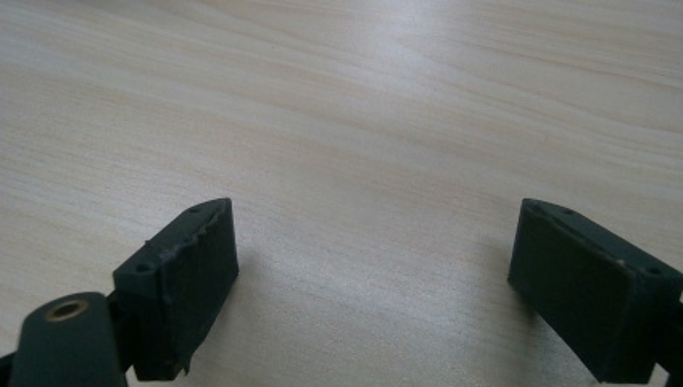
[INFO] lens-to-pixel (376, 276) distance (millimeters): 102
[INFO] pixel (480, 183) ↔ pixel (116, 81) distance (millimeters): 145
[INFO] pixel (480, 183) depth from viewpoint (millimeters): 118
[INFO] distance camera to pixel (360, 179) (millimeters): 118
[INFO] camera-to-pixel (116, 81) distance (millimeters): 140
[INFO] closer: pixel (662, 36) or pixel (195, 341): pixel (195, 341)
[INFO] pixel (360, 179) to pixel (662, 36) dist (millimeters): 156
